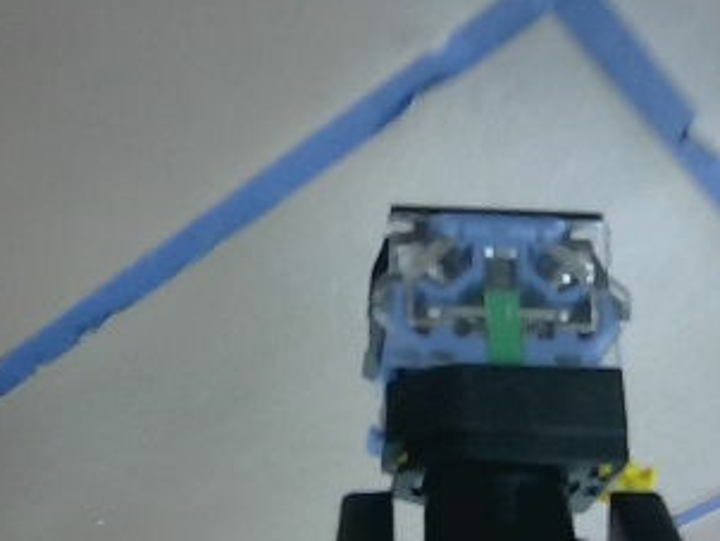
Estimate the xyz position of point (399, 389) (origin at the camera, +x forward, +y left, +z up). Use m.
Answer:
(0.154, -0.005, -0.016)

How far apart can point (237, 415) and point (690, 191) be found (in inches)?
5.17

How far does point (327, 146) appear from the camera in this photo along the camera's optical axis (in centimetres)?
22.9

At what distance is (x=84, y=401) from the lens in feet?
0.933

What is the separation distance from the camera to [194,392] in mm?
288

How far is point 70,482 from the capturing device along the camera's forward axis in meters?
0.312

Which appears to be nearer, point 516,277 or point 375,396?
point 516,277

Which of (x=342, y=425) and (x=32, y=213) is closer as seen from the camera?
(x=32, y=213)

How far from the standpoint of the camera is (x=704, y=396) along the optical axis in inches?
13.17

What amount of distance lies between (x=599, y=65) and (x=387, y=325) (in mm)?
94

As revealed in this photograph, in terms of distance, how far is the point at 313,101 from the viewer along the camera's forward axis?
8.62 inches

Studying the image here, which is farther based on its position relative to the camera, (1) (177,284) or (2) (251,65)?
(1) (177,284)

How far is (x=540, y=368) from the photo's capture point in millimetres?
151

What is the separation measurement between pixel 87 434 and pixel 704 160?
170 millimetres

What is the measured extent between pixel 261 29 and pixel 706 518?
11.10 inches

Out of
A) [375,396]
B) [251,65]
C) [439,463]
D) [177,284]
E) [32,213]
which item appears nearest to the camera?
[439,463]

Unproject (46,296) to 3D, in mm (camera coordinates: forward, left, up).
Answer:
(251, 69, -6)

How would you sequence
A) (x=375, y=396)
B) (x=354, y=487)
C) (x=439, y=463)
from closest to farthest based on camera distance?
(x=439, y=463), (x=375, y=396), (x=354, y=487)

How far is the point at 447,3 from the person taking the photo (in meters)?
0.206

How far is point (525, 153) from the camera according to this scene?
0.240m

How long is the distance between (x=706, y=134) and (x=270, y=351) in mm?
117

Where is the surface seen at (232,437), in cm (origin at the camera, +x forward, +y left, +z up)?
(30.8, 3.5, -4.6)

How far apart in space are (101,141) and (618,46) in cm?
10.3
